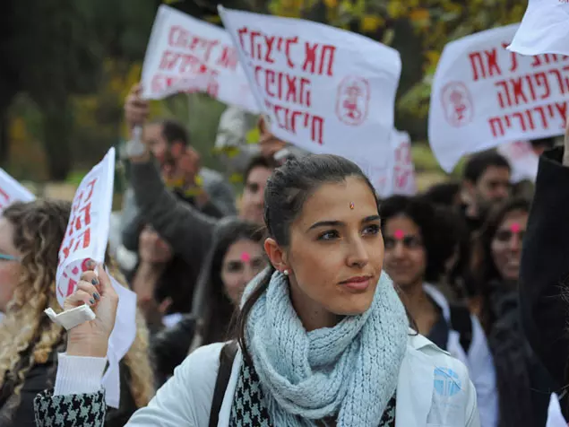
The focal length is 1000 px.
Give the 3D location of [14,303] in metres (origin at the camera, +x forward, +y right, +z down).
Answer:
(3.84, -1.04, 0.35)

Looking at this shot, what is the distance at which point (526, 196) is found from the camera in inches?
233

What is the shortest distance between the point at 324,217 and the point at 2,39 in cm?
1763

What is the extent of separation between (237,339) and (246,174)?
3210 mm

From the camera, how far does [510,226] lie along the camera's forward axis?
552 centimetres

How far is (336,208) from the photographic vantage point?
279 cm

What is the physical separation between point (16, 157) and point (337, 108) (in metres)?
21.4

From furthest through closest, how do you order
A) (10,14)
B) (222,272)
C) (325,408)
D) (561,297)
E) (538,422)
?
(10,14), (222,272), (538,422), (561,297), (325,408)

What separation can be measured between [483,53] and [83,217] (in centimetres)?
233

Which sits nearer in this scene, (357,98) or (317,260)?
(317,260)

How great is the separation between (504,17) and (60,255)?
357 centimetres

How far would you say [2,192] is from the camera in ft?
16.1

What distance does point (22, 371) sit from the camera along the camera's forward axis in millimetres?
3531

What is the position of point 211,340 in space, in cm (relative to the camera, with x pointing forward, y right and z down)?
(497, -37, 63)

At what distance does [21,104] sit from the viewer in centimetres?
2295

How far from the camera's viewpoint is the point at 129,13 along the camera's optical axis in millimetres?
17811

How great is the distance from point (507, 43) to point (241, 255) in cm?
166

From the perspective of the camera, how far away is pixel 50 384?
3445mm

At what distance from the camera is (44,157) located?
24.8m

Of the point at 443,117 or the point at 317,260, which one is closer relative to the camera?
the point at 317,260

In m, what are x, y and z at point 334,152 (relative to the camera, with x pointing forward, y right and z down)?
(4.80, 0.24, -0.29)

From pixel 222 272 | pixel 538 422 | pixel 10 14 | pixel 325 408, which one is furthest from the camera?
pixel 10 14

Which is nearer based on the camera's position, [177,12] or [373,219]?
[373,219]
